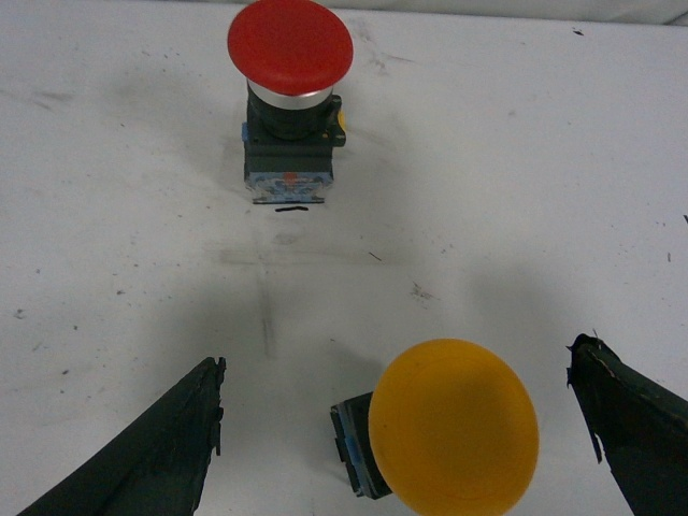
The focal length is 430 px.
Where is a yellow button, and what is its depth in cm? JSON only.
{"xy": [452, 424], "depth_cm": 9.0}
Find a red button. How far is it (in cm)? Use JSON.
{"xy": [288, 43], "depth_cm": 13.0}
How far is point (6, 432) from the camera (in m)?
0.143
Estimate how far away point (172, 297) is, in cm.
16.8
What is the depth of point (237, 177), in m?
0.192
